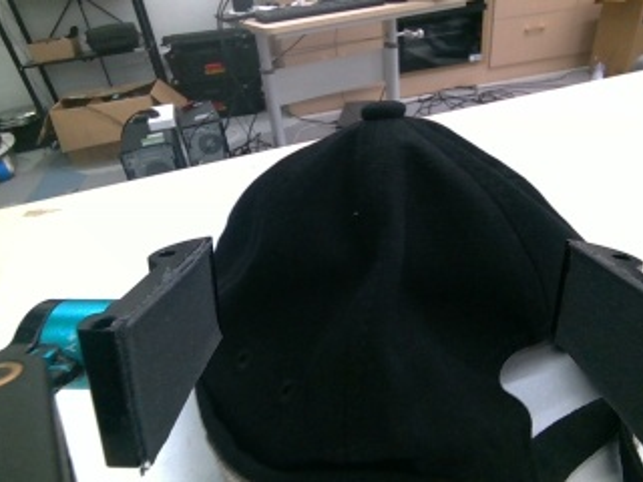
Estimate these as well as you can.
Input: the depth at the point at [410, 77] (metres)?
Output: Looks like 2.680 m.
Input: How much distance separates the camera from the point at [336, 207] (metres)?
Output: About 0.147 m from the camera.
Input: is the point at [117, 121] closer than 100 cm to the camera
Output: nope
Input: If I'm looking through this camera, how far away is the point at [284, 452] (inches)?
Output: About 5.1 in from the camera.
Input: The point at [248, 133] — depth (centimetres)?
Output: That's 232.9 cm.
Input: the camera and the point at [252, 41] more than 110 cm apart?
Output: yep
